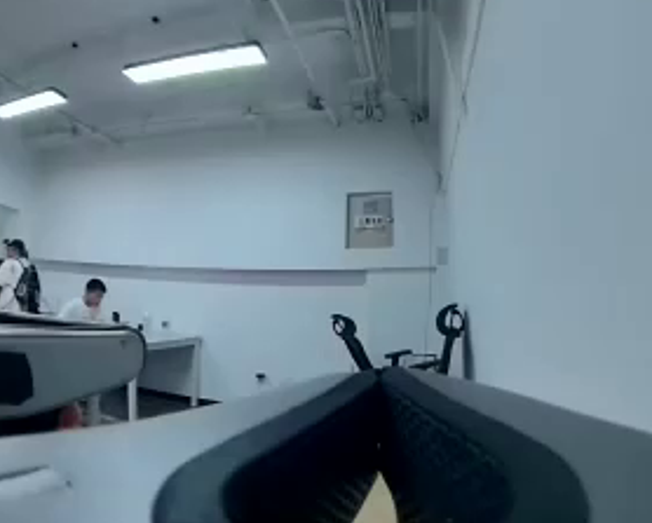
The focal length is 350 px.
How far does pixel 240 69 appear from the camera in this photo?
298.8 cm

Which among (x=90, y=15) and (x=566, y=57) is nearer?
(x=566, y=57)

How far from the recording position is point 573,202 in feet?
1.66

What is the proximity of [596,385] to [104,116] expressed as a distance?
197.07 inches

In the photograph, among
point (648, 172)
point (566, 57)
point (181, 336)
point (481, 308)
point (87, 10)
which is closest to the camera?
point (648, 172)

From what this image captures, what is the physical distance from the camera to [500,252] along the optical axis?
107.5 centimetres

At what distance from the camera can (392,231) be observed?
3240mm

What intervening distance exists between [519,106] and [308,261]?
279.5cm

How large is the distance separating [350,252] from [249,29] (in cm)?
212.7

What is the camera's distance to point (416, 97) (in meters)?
2.96

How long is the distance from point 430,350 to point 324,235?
1.43 meters

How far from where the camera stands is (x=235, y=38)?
8.634 feet

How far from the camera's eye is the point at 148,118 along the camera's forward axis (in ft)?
12.06

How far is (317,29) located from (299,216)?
5.742ft

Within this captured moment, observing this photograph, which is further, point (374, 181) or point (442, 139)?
point (374, 181)

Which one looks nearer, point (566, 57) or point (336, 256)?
point (566, 57)

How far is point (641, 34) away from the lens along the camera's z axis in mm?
251

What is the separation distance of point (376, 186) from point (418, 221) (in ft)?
1.75

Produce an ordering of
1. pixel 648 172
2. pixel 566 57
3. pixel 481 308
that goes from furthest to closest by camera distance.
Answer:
pixel 481 308 → pixel 566 57 → pixel 648 172

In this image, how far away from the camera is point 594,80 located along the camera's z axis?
1.238 ft

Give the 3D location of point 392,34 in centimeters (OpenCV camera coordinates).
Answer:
(47.6, -172.7, 232.8)

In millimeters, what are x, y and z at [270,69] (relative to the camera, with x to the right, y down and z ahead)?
(-543, -1719, 2945)

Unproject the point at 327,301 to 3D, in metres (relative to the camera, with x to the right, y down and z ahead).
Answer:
(0.007, 0.380, 3.436)
